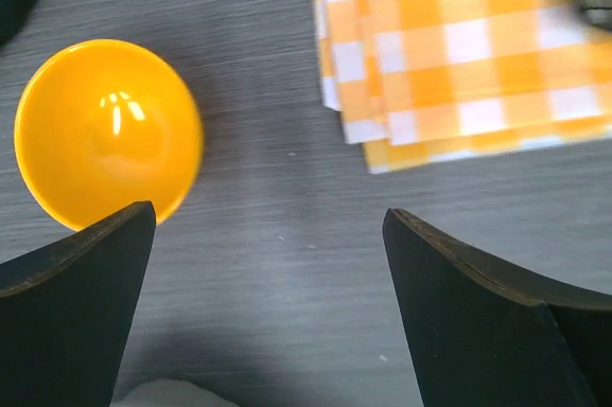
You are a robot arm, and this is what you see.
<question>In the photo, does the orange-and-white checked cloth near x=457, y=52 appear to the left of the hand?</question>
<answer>No.</answer>
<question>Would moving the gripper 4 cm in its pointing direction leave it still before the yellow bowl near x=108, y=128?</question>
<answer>Yes.</answer>
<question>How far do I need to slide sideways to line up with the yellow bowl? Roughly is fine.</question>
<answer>Left: 10 cm.</answer>
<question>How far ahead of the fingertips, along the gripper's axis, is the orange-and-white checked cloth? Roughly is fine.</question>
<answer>~13 cm.</answer>
